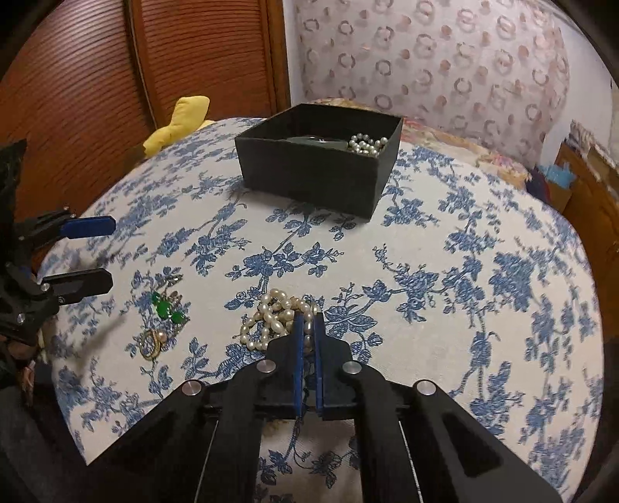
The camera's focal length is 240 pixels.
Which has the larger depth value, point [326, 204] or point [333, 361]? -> Point [326, 204].
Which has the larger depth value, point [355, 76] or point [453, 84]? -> Point [355, 76].
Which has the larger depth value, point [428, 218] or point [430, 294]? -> Point [428, 218].
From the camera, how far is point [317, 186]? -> That's 185 millimetres.
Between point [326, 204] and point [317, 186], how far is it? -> 19 millimetres
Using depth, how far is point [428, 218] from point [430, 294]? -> It comes to 80 millimetres.
